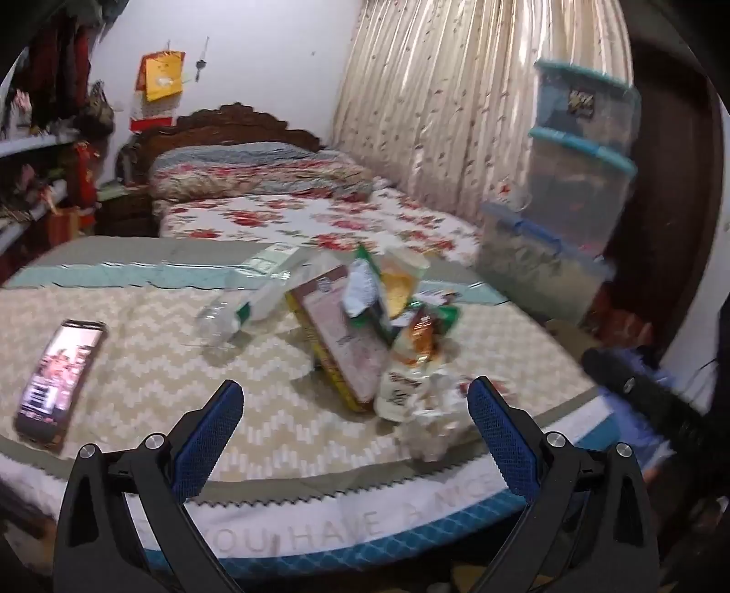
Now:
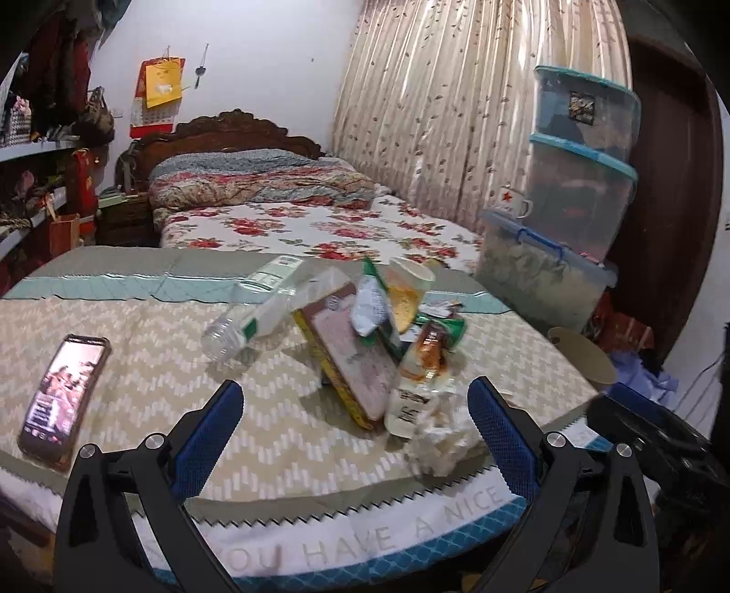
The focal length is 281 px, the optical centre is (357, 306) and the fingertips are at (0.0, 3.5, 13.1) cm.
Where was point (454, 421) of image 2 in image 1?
[444, 403]
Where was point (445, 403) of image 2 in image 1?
[435, 385]
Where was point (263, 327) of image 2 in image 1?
[258, 312]
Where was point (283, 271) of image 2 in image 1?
[278, 257]
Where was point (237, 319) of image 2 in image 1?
[231, 304]
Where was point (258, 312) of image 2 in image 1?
[254, 297]
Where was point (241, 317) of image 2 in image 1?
[236, 302]
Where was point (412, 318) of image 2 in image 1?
[405, 303]
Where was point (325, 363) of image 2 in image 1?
[316, 345]
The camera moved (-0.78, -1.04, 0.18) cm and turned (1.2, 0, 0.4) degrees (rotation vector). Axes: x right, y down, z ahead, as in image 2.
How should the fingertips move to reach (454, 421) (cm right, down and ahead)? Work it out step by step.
In image 1: (444, 403)
Lens distortion: too large to triangulate
Estimated depth ≈ 18.9 cm
Right of the camera ≈ 7.3 cm
Down from the camera ≈ 8.6 cm
Offset = (right, down, depth) - fingertips = (7.3, 8.6, 18.9) - (0.0, 3.5, 13.1) = (7.3, 5.1, 5.8) cm
If I closed now, would that point be between the fingertips? no
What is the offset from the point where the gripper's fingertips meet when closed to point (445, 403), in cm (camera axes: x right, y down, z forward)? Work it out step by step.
In image 1: (435, 385)
Lens distortion: too large to triangulate
Estimated depth ≈ 19.7 cm
Right of the camera ≈ 6.7 cm
Down from the camera ≈ 7.3 cm
Offset = (right, down, depth) - fingertips = (6.7, 7.3, 19.7) - (0.0, 3.5, 13.1) = (6.7, 3.8, 6.6) cm
If I closed now, would that point be between the fingertips? no
